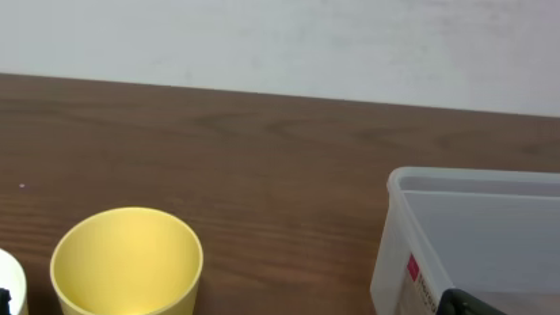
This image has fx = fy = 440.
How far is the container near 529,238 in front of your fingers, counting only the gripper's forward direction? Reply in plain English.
Along where the gripper points, the separation between its tips and the container near 529,238 is 17.7 centimeters.

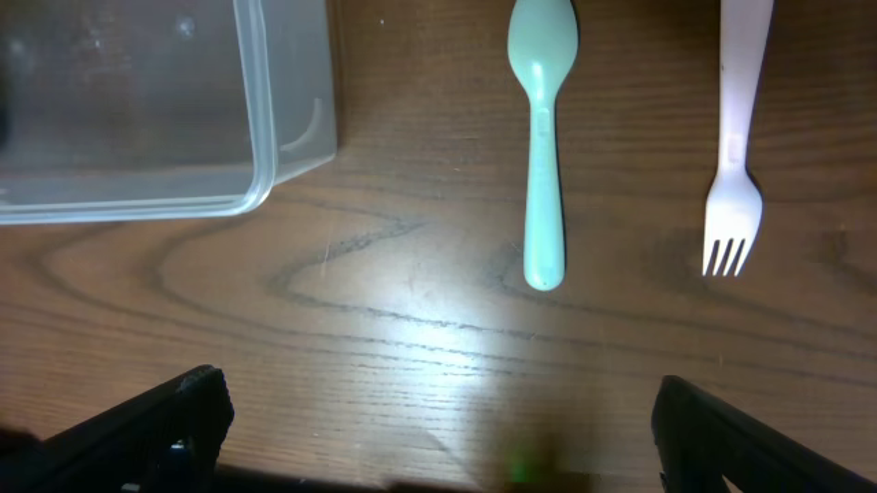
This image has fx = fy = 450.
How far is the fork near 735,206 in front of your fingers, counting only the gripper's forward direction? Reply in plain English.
Along where the gripper points, the separation between its tips and the fork near 735,206 is 13.7 centimeters.

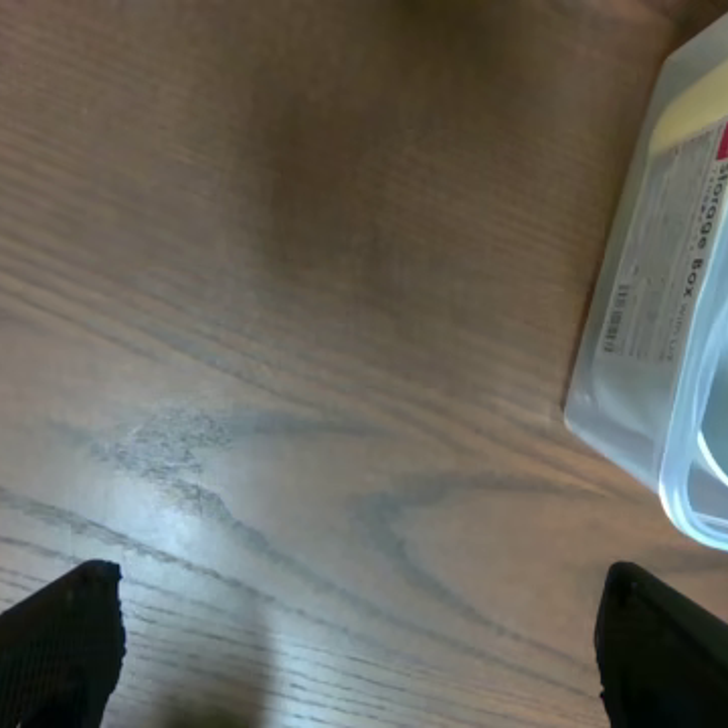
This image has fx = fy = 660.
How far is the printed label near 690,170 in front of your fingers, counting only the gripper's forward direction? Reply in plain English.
Along where the gripper points, the separation between its tips and the printed label near 690,170 is 15.0 centimeters.

